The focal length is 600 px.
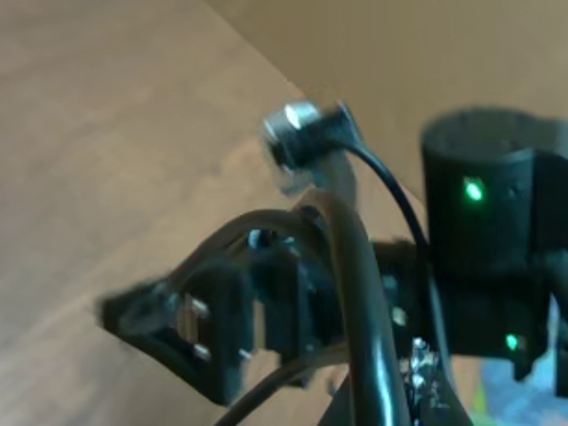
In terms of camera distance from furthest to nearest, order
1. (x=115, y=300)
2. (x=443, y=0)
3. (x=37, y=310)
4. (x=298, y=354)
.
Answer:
(x=443, y=0)
(x=37, y=310)
(x=115, y=300)
(x=298, y=354)

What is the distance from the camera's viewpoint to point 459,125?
0.263 metres

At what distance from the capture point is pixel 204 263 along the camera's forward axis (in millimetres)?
276

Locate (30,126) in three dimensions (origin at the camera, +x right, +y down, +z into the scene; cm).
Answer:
(-23.8, -8.5, 63.4)

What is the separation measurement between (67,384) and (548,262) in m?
0.399

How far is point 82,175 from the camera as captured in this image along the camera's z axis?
0.632 metres

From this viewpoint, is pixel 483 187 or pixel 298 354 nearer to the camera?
pixel 483 187

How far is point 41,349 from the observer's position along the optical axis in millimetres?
521

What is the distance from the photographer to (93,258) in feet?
1.929

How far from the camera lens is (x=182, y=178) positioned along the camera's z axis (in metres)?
0.700

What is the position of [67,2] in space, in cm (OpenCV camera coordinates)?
(-25.0, -25.0, 76.0)

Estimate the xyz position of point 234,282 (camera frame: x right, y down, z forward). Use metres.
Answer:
(-0.020, 0.029, 0.269)

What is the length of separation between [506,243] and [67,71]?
0.577 m

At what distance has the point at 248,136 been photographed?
80.1cm

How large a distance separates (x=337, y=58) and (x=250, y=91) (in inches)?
5.37

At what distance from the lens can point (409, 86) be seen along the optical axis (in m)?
0.844

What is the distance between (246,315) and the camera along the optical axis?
0.277 m

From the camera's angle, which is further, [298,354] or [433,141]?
[298,354]

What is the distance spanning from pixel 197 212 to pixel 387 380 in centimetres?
62.1

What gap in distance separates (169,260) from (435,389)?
565mm

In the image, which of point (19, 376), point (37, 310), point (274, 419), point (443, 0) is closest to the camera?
point (19, 376)

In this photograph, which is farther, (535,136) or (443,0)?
(443,0)

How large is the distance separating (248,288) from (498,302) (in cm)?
11.5
